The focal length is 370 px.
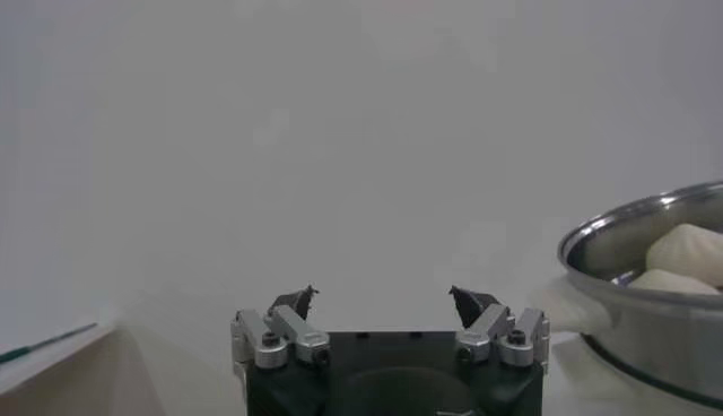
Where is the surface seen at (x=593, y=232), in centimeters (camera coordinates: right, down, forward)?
(25.4, 2.0, 40.6)

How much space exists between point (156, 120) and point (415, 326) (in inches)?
21.73

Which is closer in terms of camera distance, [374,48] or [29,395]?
[374,48]

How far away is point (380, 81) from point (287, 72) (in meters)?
0.148

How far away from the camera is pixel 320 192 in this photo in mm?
614

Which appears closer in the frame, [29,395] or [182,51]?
[182,51]

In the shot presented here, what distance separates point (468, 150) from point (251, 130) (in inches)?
13.84

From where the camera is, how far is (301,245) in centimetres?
62.7

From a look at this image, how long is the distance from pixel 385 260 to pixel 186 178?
0.358 metres

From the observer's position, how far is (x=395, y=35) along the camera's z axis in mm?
579

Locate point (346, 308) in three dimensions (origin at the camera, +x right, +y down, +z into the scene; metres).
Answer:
(-0.026, 0.161, 0.642)

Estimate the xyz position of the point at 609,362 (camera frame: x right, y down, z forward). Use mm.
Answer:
(198, 118, 295)

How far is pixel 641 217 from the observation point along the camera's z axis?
414mm

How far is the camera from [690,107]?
582mm

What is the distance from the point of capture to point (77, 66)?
59.6 centimetres

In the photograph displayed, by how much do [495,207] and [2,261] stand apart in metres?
0.845

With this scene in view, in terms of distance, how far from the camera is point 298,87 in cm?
59.2

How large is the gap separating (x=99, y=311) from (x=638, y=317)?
77.0cm

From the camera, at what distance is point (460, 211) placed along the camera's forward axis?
0.613 meters

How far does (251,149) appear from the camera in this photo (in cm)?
60.7
